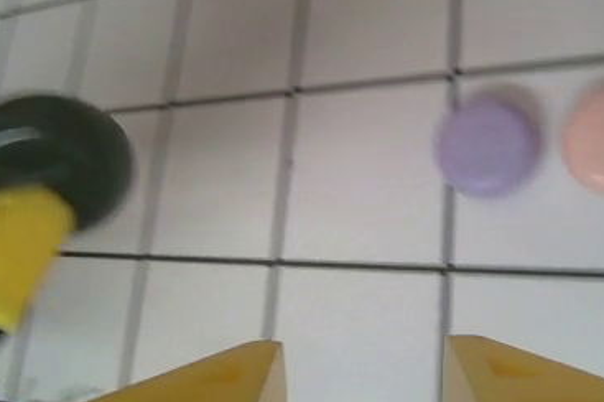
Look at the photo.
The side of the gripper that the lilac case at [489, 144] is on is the right.
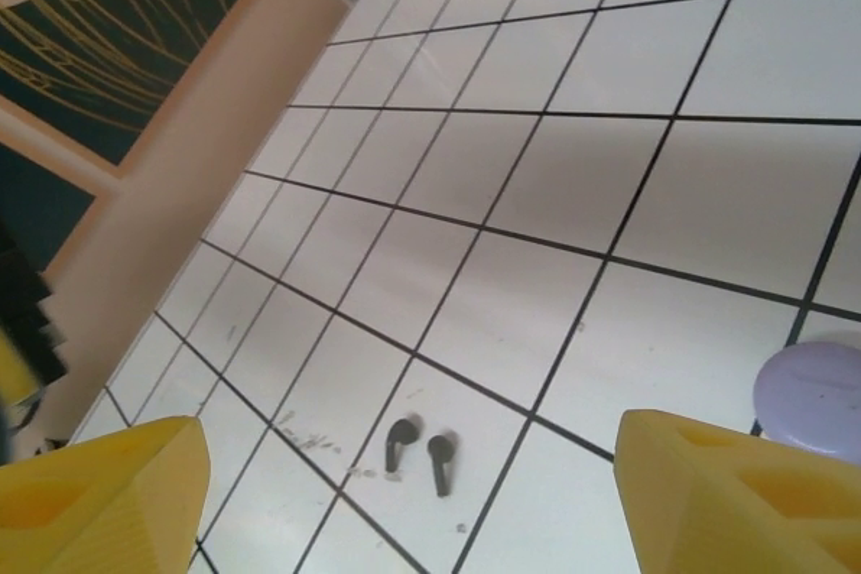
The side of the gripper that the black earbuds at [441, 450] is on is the right.
